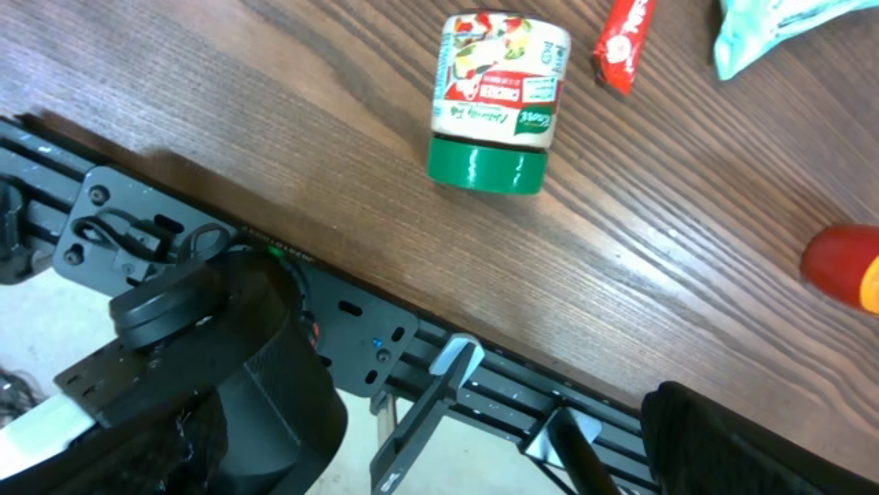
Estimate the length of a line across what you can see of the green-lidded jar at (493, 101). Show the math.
Physical size ≈ 6.3 cm
Edges: (435, 92), (557, 111)
Size in pixels = √((557 - 435)² + (111 - 92)²) = 123 px
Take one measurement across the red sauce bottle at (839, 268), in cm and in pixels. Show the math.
Physical size ≈ 5.6 cm
Edges: (839, 226), (839, 300)
Size in pixels = 300 - 226 = 74 px
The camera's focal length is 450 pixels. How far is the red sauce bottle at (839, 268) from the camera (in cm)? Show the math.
Distance from the camera = focal length × physical size / size in pixels = 450 × 5.6 / 74 = 34.1 cm
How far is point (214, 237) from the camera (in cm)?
24.7
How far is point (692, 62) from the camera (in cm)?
28.9
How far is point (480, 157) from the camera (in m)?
0.224
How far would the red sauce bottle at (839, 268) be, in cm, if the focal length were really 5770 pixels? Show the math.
Distance from the camera = focal length × physical size / size in pixels = 5770 × 5.6 / 74 = 436.6 cm
